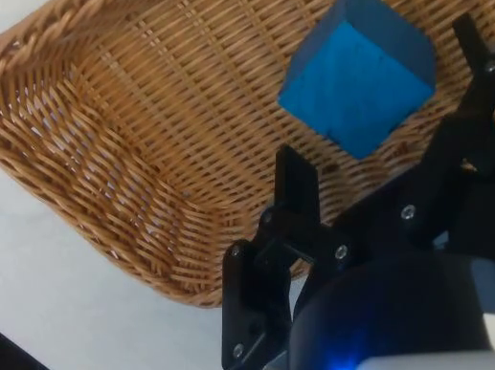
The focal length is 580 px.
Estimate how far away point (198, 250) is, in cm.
36.7
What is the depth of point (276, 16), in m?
0.286
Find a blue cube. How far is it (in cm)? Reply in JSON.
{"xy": [359, 81], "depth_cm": 24.1}
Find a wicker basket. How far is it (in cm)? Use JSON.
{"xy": [116, 128], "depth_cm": 33.9}
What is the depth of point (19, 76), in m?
0.291
